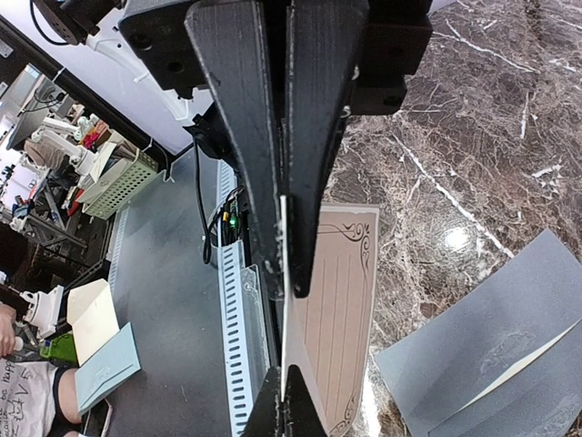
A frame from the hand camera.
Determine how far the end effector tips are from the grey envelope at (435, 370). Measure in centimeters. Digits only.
21.5

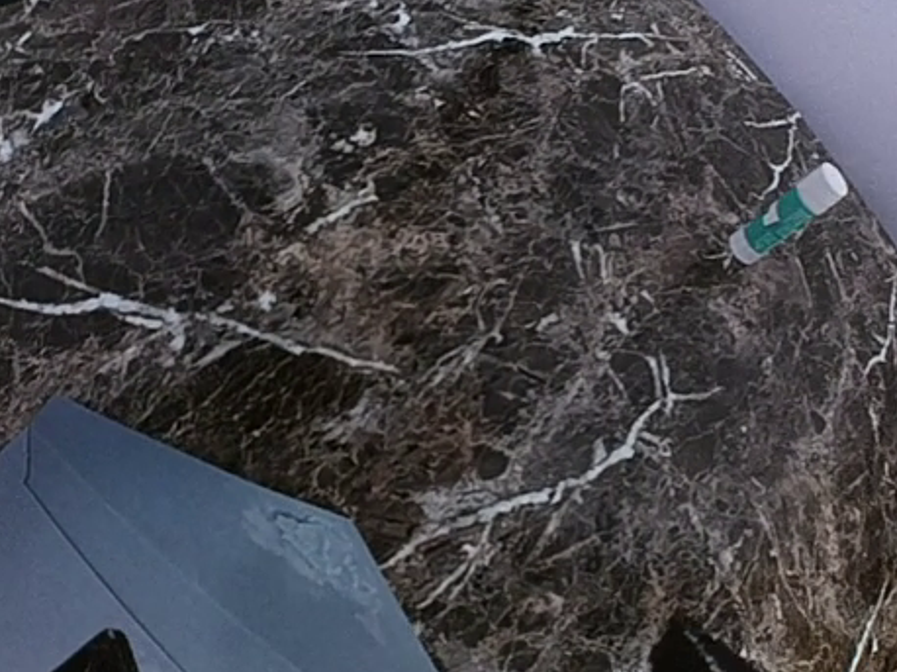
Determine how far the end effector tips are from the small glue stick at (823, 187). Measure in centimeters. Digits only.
37.3

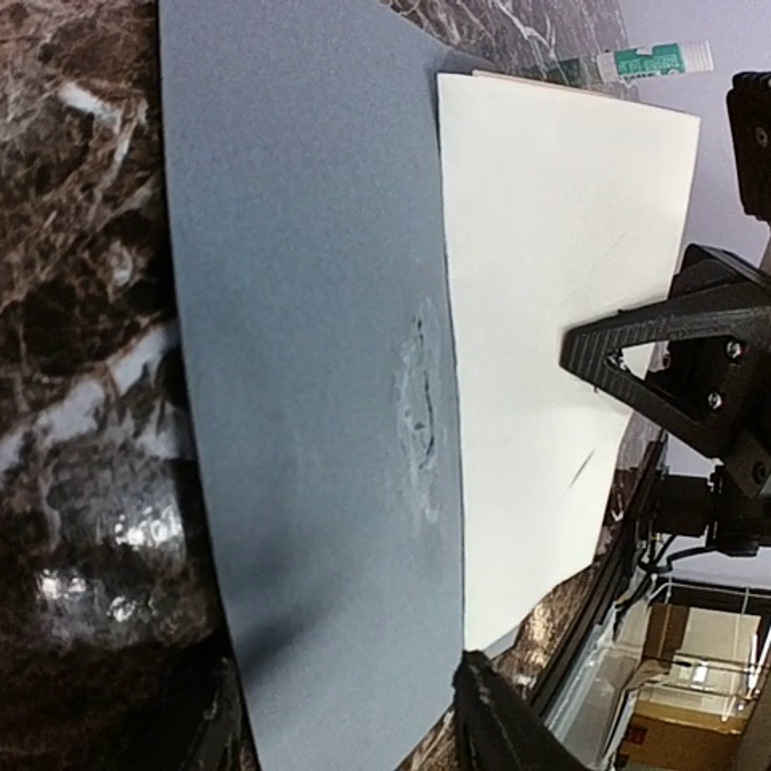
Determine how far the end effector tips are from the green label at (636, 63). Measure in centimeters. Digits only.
42.5

